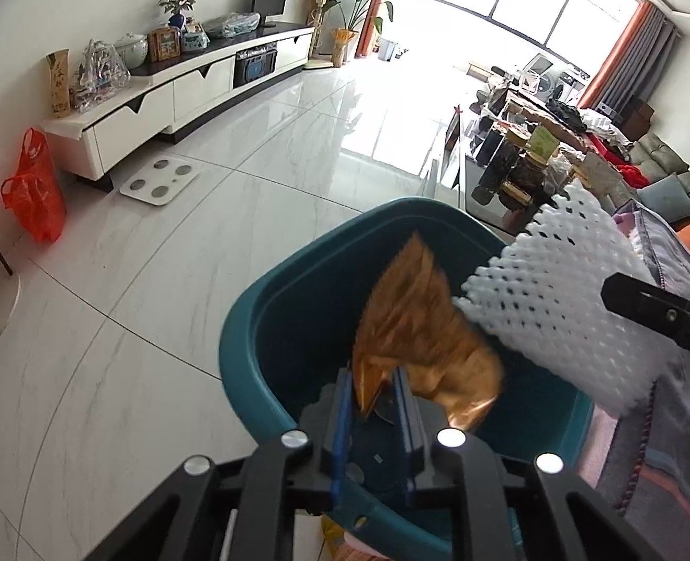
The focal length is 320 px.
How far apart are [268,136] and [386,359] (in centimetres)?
162.5

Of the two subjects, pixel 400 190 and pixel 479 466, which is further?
pixel 400 190

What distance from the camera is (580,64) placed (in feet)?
8.961

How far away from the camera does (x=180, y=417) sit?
26.10 inches

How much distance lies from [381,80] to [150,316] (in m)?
2.665

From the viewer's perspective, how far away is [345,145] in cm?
157.8

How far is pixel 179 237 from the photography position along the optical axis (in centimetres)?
99.2

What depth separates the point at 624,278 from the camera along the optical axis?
4.19 inches

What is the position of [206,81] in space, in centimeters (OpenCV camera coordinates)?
(-71.4, -99.8, 128.5)

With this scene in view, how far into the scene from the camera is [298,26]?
191.4 centimetres

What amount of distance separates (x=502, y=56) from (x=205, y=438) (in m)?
4.874

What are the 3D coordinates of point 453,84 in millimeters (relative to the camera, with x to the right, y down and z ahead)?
(1159, -2235, 3001)

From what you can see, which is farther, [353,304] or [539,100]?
[539,100]

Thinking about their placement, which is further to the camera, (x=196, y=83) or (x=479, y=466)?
(x=196, y=83)

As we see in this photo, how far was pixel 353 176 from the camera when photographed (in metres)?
1.412

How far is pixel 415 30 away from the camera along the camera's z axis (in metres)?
3.239

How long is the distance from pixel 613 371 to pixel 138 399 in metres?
0.894

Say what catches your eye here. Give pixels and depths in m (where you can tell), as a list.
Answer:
- teal bin (248, 325): 0.139 m
- crumpled gold wrapper (420, 335)
- white tile floor (174, 262): 0.930 m
